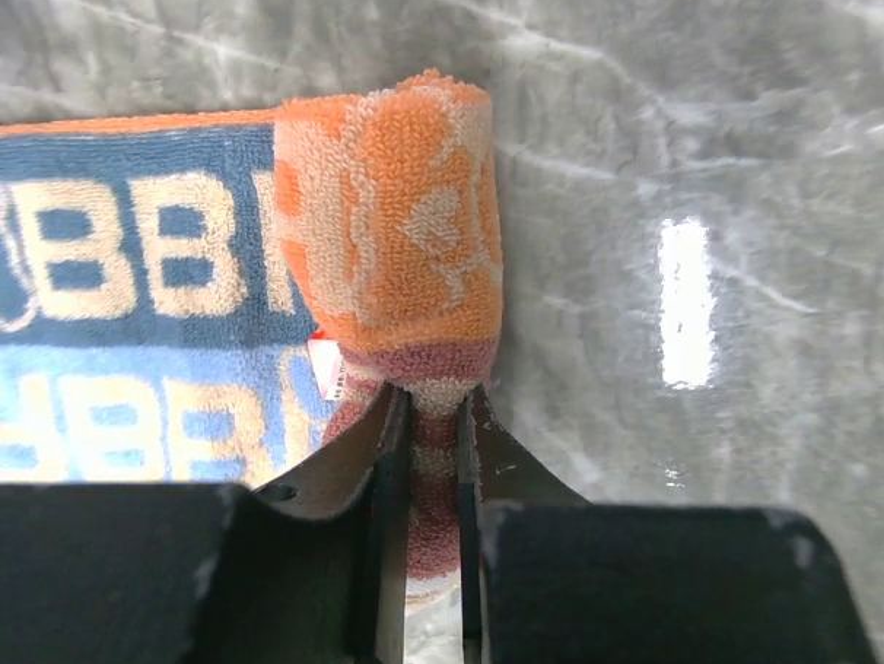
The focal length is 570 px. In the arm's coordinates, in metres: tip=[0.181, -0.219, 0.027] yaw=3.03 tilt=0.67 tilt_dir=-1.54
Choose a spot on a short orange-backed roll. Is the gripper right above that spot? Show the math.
Short orange-backed roll: pixel (393, 225)
Spot straight below the gripper: (442, 391)
Offset right in the image ~ -0.007 m
Offset up in the image ~ 0.044 m
Image right, in the arm's axes = (cos(yaw), sin(yaw)) = (cos(3.03), sin(3.03)) = (-0.994, 0.111)
Image up, in the arm's axes = (-sin(yaw), cos(yaw)) = (-0.111, -0.994)
Move = offset right * image right + offset up * image up = -0.007 * (-0.994, 0.111) + 0.044 * (-0.111, -0.994) = (0.002, -0.045) m
New position = tip + move = (0.181, -0.219) + (0.002, -0.045) = (0.183, -0.264) m
Length of the move = sqrt(0.002**2 + (-0.045)**2) = 0.045 m
Lined up (within 0.02 m)? 0.045 >= 0.02, so no
